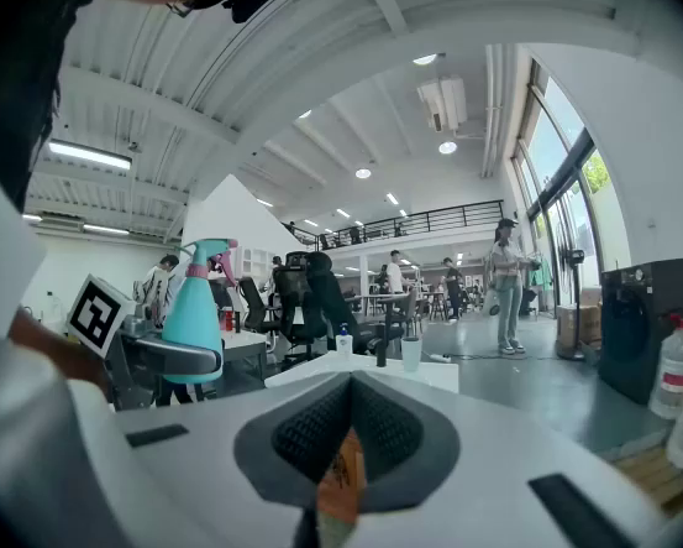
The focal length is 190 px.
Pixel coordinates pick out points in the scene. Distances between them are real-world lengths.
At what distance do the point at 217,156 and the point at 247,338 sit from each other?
2.219 m

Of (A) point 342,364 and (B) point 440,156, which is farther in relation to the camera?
(B) point 440,156

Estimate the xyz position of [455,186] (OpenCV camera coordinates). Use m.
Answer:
(3.815, -3.013, 5.375)

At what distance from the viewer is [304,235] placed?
25.683ft

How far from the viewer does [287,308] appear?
1685 mm

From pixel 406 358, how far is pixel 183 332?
0.703 metres

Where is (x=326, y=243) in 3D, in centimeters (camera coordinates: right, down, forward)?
(-62.2, -129.4, 772.9)

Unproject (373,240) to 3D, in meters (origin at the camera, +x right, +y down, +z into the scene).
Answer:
(1.204, -1.262, 6.883)

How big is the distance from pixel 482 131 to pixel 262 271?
7216 mm

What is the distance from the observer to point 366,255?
6.866m

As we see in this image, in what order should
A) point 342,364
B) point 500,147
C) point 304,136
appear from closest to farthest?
point 342,364
point 500,147
point 304,136

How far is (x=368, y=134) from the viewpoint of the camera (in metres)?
5.048

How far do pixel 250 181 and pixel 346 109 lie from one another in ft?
13.756

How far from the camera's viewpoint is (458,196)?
5.345 metres

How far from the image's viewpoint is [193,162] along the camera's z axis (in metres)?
2.055

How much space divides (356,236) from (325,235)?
140.8cm

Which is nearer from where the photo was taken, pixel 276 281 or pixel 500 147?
pixel 276 281

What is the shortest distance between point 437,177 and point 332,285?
6.533 meters

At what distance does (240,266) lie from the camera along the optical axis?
3.936 metres

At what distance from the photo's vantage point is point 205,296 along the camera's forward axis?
0.686ft

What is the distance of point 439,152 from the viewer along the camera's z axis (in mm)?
5366

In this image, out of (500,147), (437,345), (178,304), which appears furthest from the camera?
(500,147)

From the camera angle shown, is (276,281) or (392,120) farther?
(392,120)
